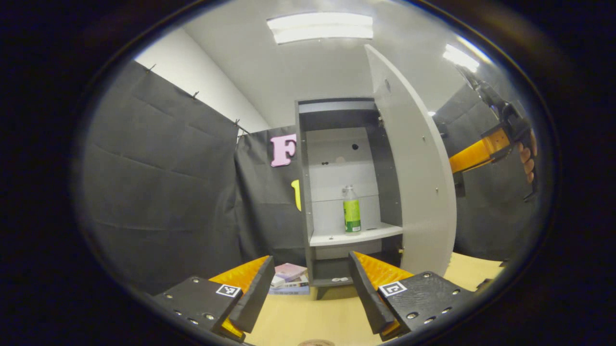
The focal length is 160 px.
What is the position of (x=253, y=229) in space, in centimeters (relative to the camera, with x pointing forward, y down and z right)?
(109.7, 50.8, -42.8)

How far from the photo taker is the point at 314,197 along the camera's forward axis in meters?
0.799

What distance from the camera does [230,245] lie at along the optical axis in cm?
96.4

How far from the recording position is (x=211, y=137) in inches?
43.30

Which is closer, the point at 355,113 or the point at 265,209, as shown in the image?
the point at 355,113

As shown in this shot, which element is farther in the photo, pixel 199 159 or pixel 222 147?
pixel 222 147

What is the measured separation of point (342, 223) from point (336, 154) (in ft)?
1.409

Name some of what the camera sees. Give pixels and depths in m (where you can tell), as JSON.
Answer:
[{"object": "coaster", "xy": [315, 341]}, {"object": "cabinet", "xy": [337, 192], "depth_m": 0.794}, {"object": "bottle", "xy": [351, 210], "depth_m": 0.547}, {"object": "table", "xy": [313, 317]}]

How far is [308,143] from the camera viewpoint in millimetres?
885

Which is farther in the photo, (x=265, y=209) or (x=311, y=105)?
(x=265, y=209)

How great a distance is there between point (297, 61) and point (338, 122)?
184.7 cm

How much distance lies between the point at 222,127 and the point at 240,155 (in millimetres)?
382

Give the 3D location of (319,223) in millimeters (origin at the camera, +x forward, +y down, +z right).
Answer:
(761, 296, 63)

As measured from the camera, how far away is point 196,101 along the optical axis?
912 millimetres

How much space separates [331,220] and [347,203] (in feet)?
0.825

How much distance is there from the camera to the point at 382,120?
566 millimetres

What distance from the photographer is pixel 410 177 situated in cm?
40.8

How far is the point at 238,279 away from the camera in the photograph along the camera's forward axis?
8.3cm
